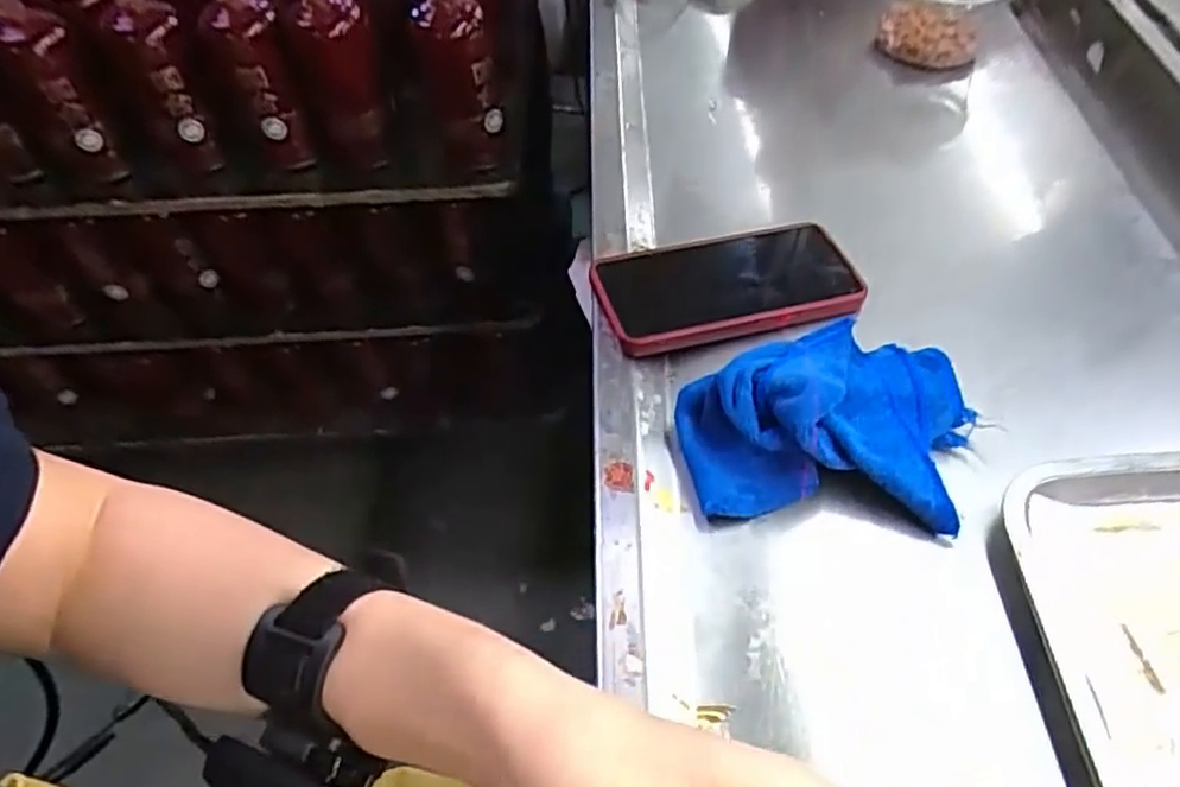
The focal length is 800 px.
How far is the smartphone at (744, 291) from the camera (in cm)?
51.5
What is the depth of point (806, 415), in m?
0.404
